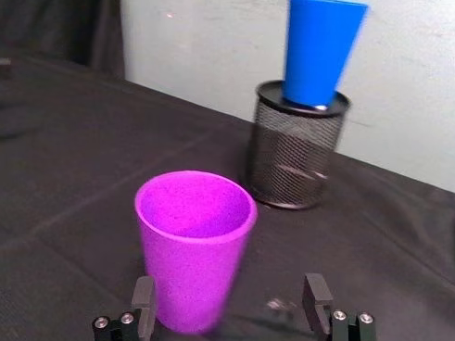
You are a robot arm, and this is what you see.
The purple cup — depth? Answer in a sentence.
Answer:
The distance from the camera to the purple cup is 23.1 cm.
In the real world, how wide is the purple cup? Answer in a sentence.
Answer:
Measured across, the purple cup comes to 5.3 cm.
How long does the purple cup measure from end to end? Answer in a sentence.
Answer:
The length of the purple cup is about 9.3 cm.
